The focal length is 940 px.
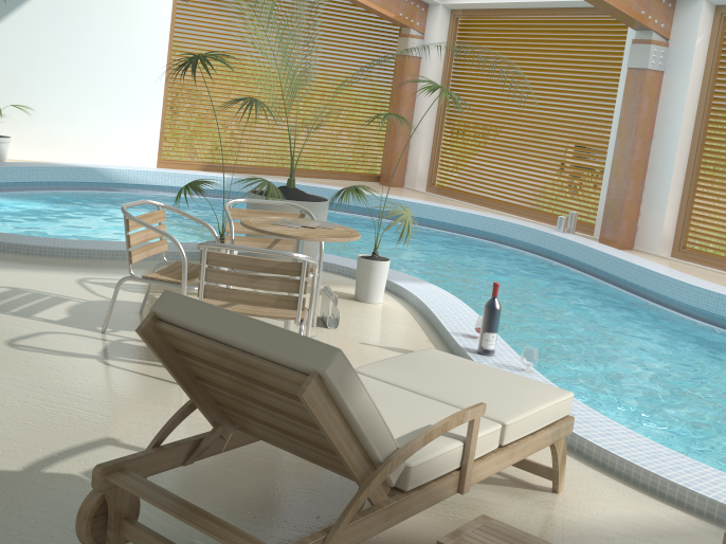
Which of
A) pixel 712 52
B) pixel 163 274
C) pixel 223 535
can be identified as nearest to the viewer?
pixel 223 535

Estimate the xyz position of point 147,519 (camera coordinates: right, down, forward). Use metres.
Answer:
(-0.74, 0.85, 3.25)

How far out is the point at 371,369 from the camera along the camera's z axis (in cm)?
384

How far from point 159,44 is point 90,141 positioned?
1729mm

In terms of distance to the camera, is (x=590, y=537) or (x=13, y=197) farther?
(x=13, y=197)

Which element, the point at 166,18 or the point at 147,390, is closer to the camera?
the point at 147,390

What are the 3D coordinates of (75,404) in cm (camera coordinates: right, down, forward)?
(-129, 60, 418)

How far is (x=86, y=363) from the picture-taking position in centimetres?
475

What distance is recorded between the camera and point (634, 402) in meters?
6.33

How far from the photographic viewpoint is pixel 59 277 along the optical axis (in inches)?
254

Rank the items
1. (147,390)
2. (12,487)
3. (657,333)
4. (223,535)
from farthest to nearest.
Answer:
1. (657,333)
2. (147,390)
3. (12,487)
4. (223,535)

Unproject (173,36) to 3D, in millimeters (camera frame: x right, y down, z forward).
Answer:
(-2821, -3498, 13646)

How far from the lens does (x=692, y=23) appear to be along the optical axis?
11.1 metres

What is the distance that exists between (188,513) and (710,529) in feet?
7.33

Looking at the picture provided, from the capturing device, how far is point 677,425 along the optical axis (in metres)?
5.97

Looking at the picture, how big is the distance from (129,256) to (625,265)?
21.6ft

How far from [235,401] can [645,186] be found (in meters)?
9.60

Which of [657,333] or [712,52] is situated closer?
[657,333]

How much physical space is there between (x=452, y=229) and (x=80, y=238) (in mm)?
5661

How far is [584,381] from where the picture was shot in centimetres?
666

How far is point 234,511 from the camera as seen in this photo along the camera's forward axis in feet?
11.1

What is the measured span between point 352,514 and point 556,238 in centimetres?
939

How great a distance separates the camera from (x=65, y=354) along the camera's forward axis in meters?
4.85
